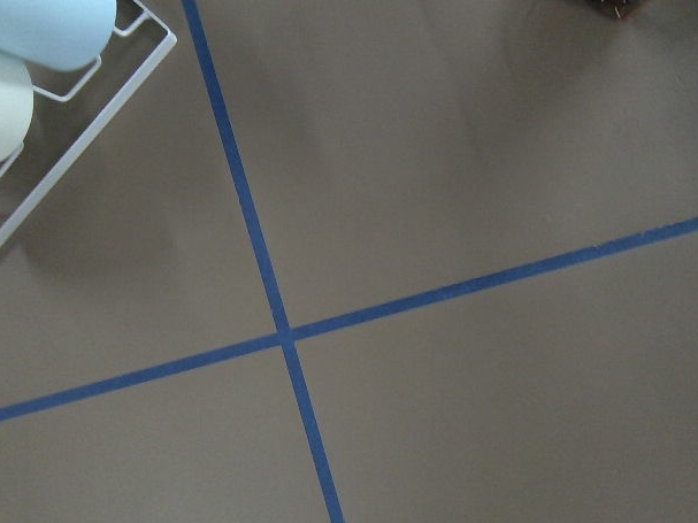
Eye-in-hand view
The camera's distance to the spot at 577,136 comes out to three hundred ninety-six millimetres.
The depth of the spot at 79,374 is three hundred seventy-nine millimetres.
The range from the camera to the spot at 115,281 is three hundred eighty-one millimetres.
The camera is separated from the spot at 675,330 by three hundred ninety-seven millimetres.
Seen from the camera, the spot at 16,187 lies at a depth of three hundred seventy-nine millimetres.
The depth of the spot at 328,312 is three hundred eighty-seven millimetres.
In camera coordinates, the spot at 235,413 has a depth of three hundred eighty-three millimetres.
